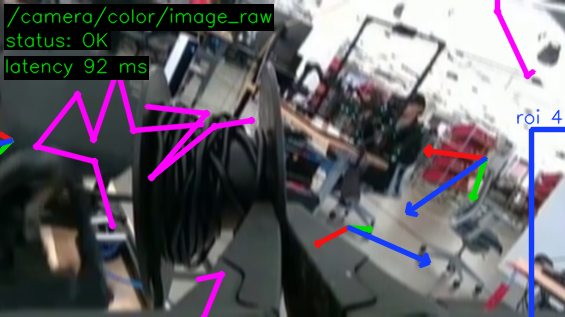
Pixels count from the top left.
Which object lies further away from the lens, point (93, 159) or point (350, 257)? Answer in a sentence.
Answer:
Of point (93, 159) and point (350, 257), the more distant from the viewpoint is point (93, 159).
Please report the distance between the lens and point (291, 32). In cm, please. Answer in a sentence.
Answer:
Point (291, 32) sits 385 cm from the camera.
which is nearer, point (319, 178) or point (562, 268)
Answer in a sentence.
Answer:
In this photo, of point (319, 178) and point (562, 268), the one closer to the camera is point (562, 268).
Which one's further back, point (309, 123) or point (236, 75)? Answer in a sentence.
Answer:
Comparing point (236, 75) and point (309, 123), the more distant object is point (236, 75).
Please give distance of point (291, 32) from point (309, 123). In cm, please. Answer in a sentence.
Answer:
As the crow flies, point (291, 32) to point (309, 123) is 98 cm.
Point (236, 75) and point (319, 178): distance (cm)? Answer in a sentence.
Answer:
Point (236, 75) and point (319, 178) sit about 188 cm from each other.
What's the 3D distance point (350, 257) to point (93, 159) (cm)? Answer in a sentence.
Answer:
Point (350, 257) and point (93, 159) are 13 cm apart.
